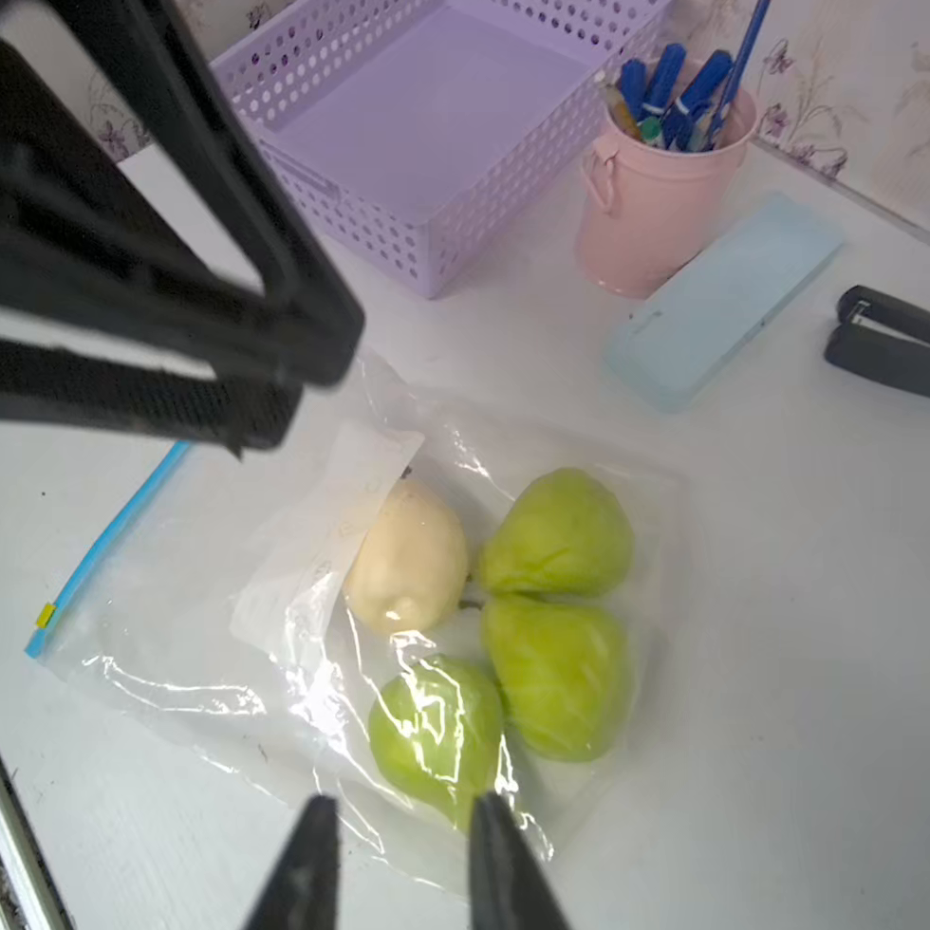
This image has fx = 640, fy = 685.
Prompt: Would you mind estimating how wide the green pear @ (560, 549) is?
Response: Approx. 3.0 inches.

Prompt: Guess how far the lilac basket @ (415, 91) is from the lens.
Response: Approx. 24.0 inches.

